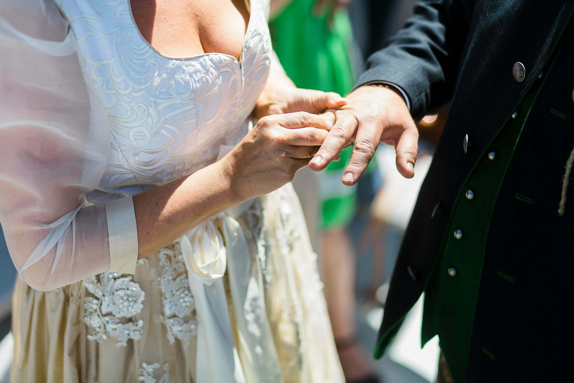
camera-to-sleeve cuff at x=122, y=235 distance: 71.2 cm
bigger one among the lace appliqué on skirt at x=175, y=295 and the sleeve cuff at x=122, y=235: The lace appliqué on skirt
